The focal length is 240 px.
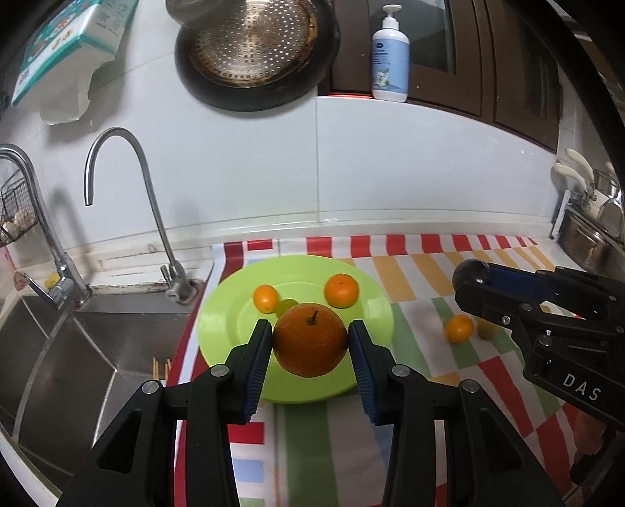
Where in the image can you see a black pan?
(254, 55)

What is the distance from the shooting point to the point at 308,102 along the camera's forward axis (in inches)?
11.05

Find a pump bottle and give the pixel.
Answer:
(390, 59)

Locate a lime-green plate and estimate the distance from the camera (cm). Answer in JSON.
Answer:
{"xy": [227, 324], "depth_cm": 25.7}

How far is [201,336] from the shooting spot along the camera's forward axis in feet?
0.76

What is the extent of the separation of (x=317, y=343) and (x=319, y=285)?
0.671 ft

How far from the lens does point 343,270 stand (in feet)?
1.06

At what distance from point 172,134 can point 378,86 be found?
0.32 meters

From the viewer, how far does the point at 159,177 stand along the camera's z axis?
31.4 cm

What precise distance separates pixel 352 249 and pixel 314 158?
0.16 m

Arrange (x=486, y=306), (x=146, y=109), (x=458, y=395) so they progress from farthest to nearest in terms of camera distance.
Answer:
(x=146, y=109), (x=486, y=306), (x=458, y=395)

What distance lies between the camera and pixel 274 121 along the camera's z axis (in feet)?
0.96

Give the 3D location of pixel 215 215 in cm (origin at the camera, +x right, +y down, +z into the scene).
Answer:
(-15.5, -8.1, 36.7)

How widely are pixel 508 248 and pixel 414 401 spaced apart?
0.53 meters

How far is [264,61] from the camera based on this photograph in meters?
0.21

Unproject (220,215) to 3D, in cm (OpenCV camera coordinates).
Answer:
(-14.5, -8.1, 36.7)

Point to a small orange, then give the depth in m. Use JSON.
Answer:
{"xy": [266, 298], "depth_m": 0.266}

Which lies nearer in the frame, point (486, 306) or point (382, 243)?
point (486, 306)

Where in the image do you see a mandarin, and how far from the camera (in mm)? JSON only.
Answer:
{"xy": [342, 291], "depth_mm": 268}

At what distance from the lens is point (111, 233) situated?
35.2 cm

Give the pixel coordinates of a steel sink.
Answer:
(59, 351)

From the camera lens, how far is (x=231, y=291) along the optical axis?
0.30 meters

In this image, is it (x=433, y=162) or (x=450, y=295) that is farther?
(x=433, y=162)
